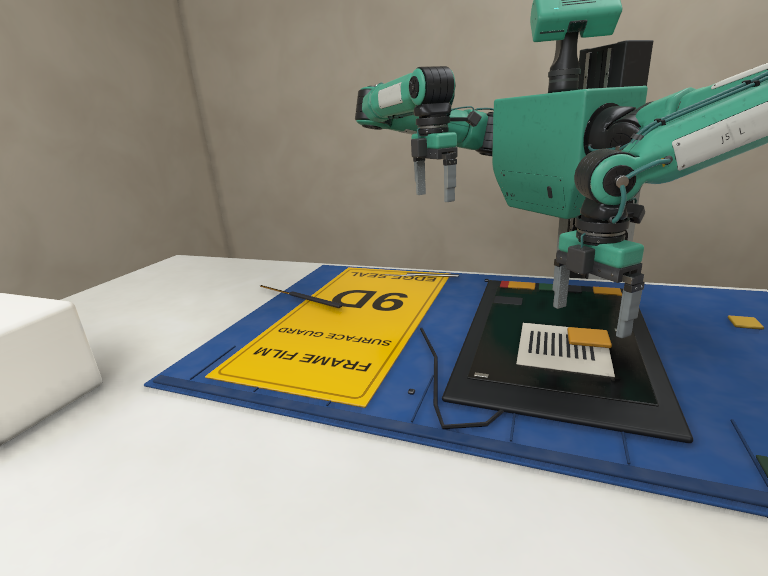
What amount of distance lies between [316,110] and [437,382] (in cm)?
241.4

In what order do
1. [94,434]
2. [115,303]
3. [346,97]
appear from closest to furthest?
[94,434]
[115,303]
[346,97]

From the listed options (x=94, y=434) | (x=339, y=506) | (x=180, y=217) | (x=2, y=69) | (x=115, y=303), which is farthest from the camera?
(x=180, y=217)

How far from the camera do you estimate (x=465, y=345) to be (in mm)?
698

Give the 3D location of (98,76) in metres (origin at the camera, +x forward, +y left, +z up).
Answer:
(2.263, 1.528, 1.132)

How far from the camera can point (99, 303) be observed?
3.398 feet

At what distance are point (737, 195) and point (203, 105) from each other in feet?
10.397

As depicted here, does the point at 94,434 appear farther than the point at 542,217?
No

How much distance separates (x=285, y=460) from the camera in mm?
505

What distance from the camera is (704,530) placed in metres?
0.388

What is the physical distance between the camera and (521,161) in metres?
1.136

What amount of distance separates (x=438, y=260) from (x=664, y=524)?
2.344m

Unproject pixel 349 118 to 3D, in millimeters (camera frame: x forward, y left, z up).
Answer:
(2572, 210, 1031)

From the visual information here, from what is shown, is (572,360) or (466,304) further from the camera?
(466,304)

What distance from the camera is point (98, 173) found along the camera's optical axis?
2.300 metres

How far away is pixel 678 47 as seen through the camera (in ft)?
6.281

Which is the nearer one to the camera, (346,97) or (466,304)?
(466,304)

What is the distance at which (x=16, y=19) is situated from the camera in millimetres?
1906

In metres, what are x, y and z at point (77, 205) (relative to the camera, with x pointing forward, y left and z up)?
(2.210, 1.602, 0.431)

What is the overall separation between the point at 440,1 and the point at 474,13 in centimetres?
19.1

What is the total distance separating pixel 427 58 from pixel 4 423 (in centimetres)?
236.6

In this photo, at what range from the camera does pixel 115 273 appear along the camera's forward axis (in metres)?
2.433

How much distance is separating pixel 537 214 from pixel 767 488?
2.123m
